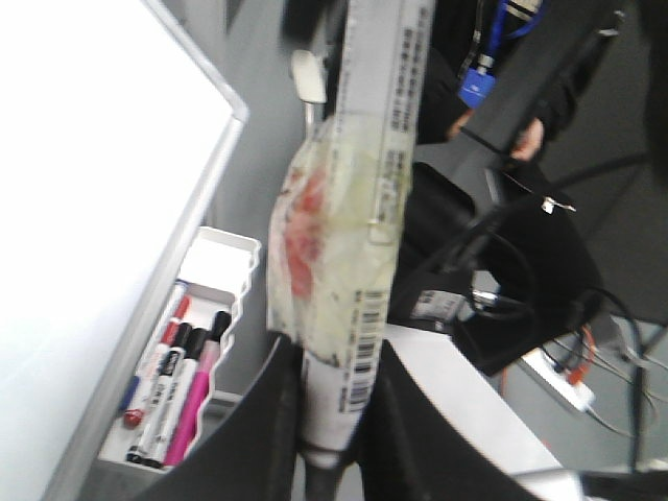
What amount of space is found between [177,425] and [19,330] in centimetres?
21.6

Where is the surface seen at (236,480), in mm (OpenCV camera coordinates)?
(-12, 31, 63)

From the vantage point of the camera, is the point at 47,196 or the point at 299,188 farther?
the point at 47,196

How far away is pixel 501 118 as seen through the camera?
0.44 metres

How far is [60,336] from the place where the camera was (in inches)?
12.01

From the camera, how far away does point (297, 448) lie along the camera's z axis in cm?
9.1

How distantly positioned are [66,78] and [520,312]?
18.36 inches

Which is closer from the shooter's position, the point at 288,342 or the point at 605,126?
the point at 288,342

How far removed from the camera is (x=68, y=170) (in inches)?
13.55

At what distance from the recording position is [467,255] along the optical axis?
468mm

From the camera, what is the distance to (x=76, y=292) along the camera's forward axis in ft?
1.06

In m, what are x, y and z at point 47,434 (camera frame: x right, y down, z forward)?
(-0.156, 0.112, 0.282)

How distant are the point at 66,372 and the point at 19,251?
0.07 metres

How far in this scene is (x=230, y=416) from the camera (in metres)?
0.08

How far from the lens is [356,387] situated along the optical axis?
0.302ft

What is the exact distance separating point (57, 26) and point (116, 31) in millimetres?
59

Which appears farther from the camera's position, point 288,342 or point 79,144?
point 79,144

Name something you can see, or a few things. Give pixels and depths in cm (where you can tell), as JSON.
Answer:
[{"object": "whiteboard", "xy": [93, 209], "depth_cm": 35.3}, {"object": "barcode", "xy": [367, 339], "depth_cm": 9.1}, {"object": "white tray", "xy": [224, 262]}]
